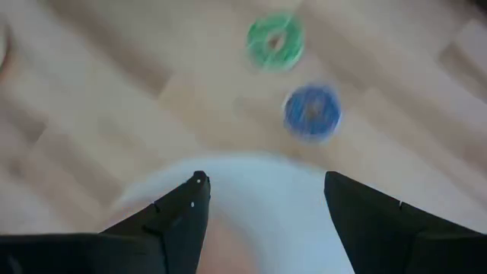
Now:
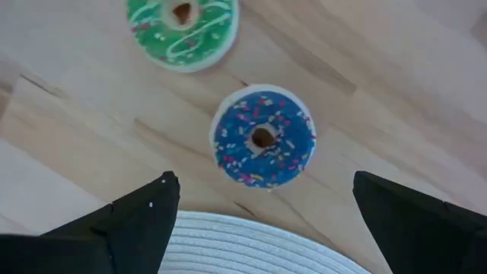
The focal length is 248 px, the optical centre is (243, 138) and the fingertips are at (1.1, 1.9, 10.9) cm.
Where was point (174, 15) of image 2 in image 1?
[269, 44]
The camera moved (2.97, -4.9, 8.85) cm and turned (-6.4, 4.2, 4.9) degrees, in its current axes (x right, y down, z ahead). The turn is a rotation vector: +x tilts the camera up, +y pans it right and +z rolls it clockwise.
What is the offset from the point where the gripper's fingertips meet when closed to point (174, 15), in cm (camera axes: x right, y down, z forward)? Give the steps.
In image 1: (269, 44)
Lens distortion: small
Without the rotation = (269, 44) rotated by (6.4, -4.2, -4.9) degrees = (242, 10)
Shift in x = 242 − 174 = 68 px
Pixels from centre = 242 − 243 = -1 px
Depth = (focal length × move right − pixels from centre × move ahead) / shift = (248 × 2.97 − (-1) × 8.85) / 68 = (736.56 − (-8.85)) / 68 = 745.41 / 68 = 11.0 cm
Right of the camera = (x − centre x) × depth / focal length = (174 − 243) × 11.0 / 248 = -3.1 cm
Down from the camera = (y − centre y) × depth / focal length = (15 − 138) × 11.0 / 248 = -5.5 cm
Offset = (right, down, depth) − fingertips = (-3.1, -5.5, 11.0) − (1.1, 1.9, 10.9) = (-4.2, -7.4, 0.1) cm
Between the fingers? no
